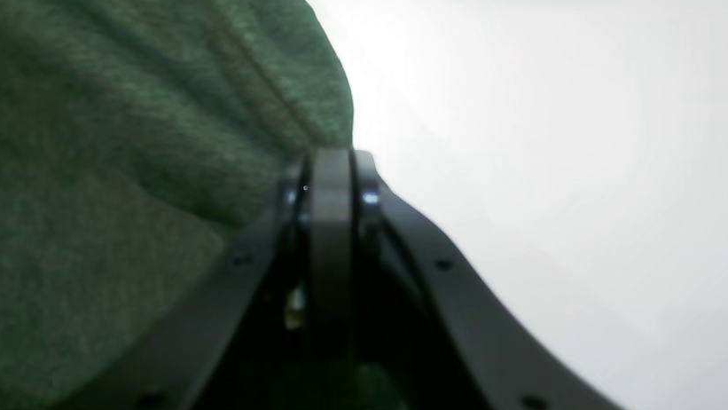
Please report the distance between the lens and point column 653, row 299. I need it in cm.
19.4 cm
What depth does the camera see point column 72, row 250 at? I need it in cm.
17.1 cm
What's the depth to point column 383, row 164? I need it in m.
0.188 m
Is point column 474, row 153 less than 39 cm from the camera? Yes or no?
Yes
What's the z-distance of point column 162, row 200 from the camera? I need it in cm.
16.8 cm
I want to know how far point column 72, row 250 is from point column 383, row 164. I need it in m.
0.119 m
